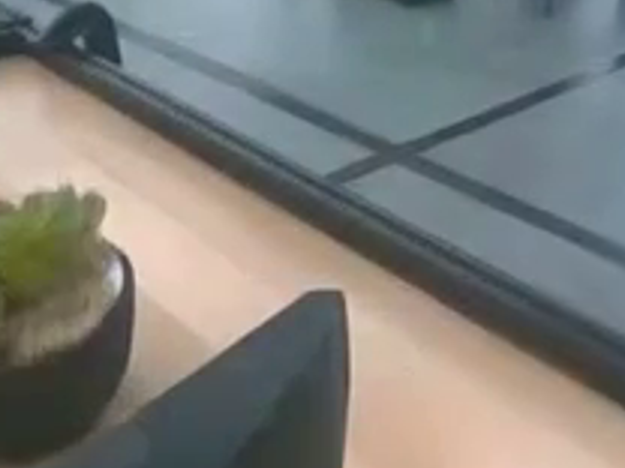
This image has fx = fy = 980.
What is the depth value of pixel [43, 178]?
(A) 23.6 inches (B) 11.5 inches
A
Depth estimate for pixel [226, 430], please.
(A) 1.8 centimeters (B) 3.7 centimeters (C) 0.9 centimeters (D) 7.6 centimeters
D
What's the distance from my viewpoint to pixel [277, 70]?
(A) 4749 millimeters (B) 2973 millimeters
B
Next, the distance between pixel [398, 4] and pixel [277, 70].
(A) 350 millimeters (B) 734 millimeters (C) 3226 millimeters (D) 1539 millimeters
B
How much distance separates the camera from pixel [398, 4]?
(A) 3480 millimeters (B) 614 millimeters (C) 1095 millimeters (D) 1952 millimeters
A
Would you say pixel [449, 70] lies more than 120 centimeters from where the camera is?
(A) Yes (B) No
A
